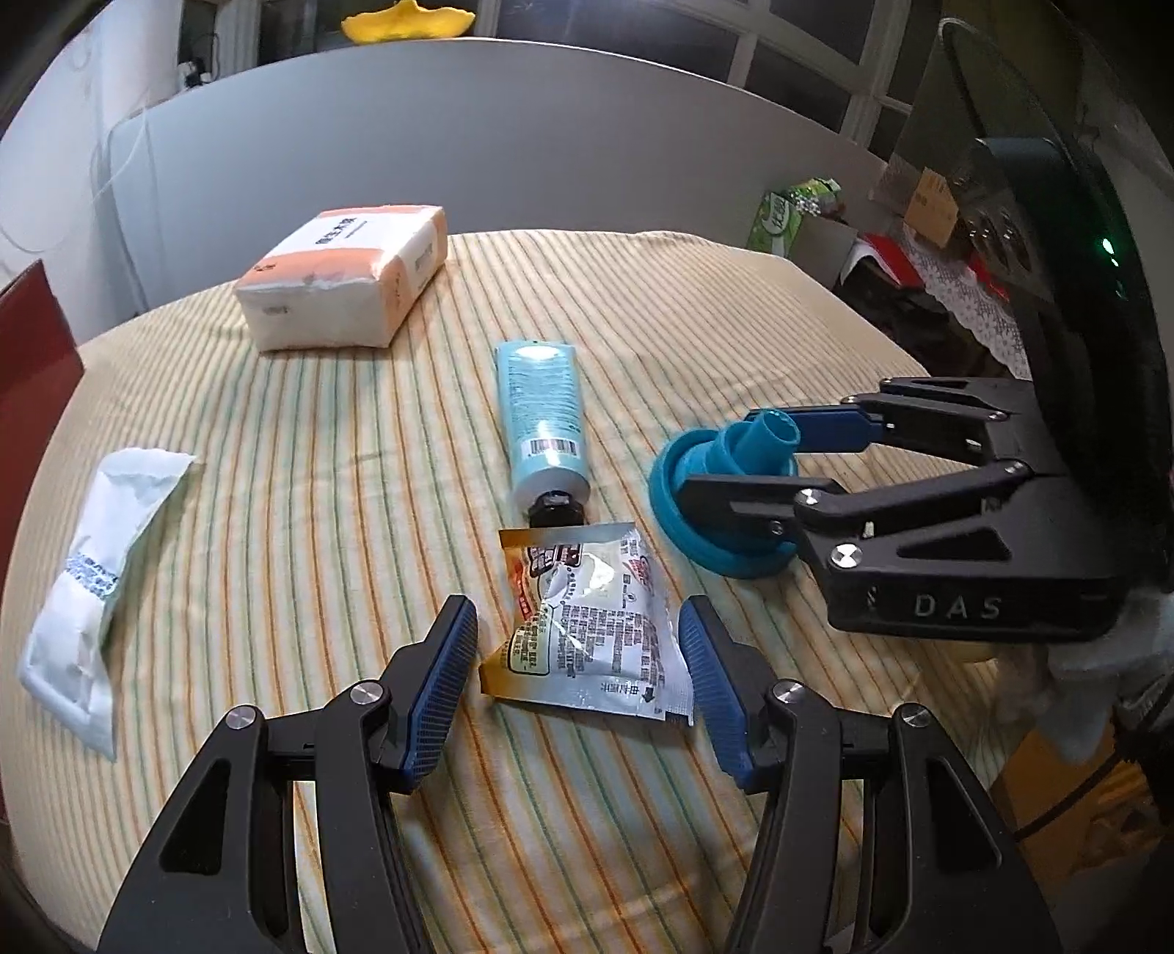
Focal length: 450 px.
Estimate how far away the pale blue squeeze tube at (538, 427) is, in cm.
16.1
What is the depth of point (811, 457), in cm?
19.5
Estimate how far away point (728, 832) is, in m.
0.10
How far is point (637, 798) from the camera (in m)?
0.10
